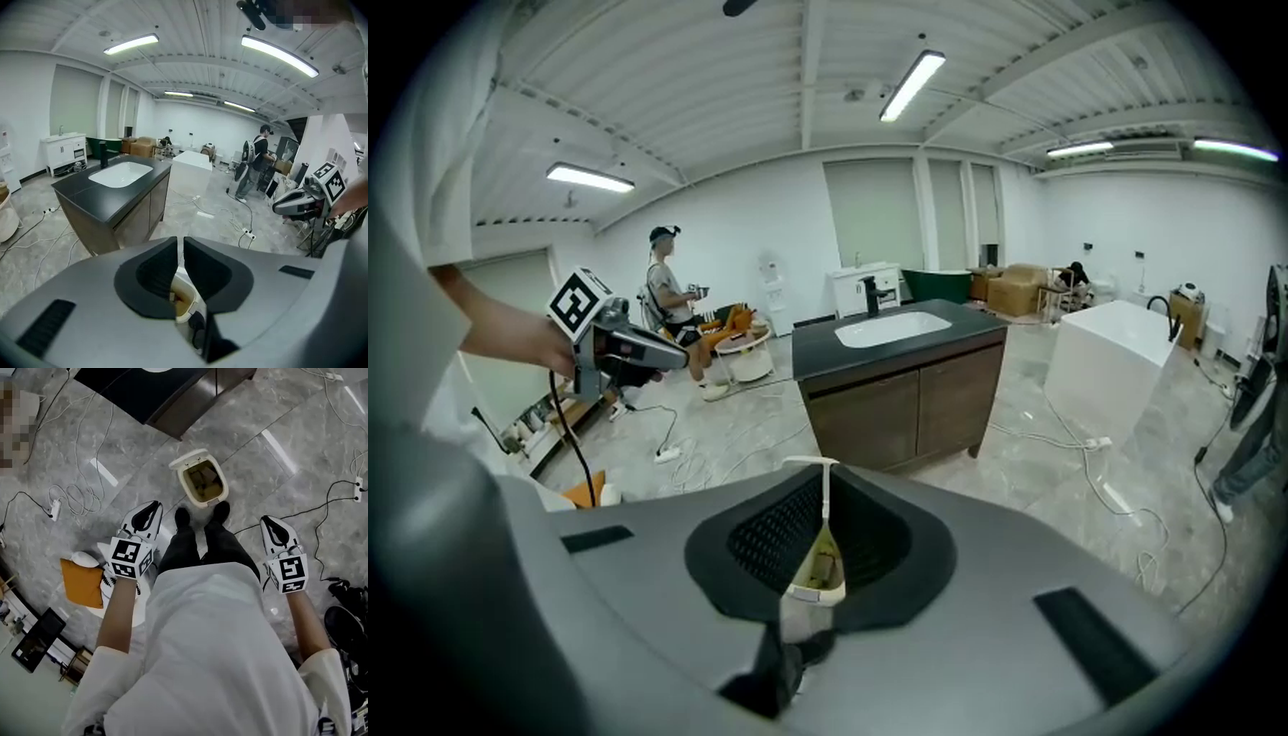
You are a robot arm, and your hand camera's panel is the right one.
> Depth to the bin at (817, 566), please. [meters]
It's about 0.670 m away.
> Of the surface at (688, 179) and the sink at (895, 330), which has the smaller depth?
The sink at (895, 330), by the look of it.
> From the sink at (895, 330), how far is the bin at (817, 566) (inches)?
Roughly 41.0 in in a straight line.
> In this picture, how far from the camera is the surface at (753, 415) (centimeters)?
171.2 cm.
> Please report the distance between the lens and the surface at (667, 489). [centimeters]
Depth: 109.4 cm.
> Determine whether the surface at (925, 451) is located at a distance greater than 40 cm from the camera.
Yes.
